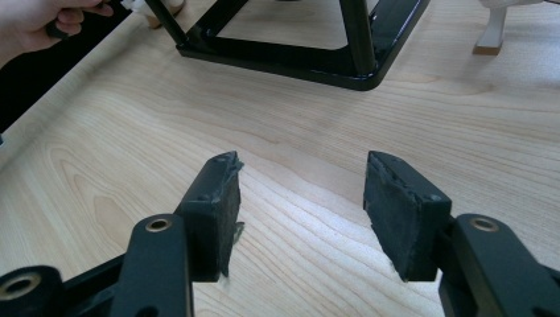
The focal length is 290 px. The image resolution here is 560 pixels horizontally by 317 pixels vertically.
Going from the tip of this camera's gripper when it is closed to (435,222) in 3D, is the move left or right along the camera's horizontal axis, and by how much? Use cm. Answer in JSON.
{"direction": "right", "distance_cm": 3.0}

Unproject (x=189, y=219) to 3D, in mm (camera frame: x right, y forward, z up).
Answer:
(-22, 71, -15)

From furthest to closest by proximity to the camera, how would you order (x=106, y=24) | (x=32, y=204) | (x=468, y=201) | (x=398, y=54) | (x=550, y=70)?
1. (x=106, y=24)
2. (x=32, y=204)
3. (x=398, y=54)
4. (x=550, y=70)
5. (x=468, y=201)

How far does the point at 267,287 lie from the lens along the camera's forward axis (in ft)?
0.572

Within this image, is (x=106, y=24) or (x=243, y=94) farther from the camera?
(x=106, y=24)

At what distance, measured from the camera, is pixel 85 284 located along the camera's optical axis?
0.060 m

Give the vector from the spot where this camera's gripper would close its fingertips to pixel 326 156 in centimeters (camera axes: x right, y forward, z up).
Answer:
(2.6, 9.6, 0.8)

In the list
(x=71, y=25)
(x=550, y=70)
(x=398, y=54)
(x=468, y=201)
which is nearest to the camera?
(x=468, y=201)

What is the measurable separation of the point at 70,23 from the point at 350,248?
45.6cm

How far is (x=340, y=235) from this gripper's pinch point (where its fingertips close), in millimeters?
79

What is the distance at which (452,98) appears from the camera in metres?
0.195

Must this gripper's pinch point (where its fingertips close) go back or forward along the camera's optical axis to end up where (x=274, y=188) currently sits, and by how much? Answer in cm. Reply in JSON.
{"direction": "forward", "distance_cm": 9.8}

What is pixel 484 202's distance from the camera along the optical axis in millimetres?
155

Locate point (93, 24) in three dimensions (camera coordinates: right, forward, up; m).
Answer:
(-0.352, 0.538, 0.253)

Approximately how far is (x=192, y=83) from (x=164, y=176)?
12.1cm

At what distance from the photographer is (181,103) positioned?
12.33 inches

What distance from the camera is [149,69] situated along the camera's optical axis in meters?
0.384

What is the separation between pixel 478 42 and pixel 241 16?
271 millimetres

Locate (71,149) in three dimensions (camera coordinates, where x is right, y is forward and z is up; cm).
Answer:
(-25.4, 34.9, 1.0)

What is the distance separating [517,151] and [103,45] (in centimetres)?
58.7

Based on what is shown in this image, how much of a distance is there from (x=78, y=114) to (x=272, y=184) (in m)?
0.337

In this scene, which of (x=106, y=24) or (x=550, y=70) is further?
(x=106, y=24)

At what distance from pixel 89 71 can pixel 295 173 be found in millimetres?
430

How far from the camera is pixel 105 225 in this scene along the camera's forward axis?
256 mm

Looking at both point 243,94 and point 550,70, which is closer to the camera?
point 550,70

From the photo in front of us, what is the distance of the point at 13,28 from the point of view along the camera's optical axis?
1.144 ft

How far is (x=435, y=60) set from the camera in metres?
0.218
